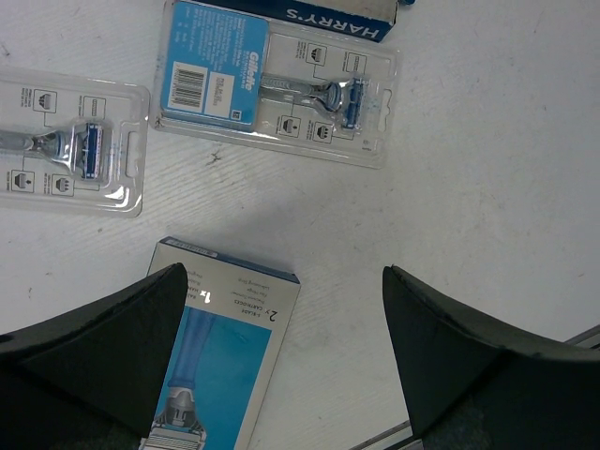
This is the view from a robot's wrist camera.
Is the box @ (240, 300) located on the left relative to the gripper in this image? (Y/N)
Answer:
Y
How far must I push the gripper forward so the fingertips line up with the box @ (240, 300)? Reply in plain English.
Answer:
Counting only the direction the gripper points, the box @ (240, 300) is ahead of the jaw tips by 5.1 centimetres.
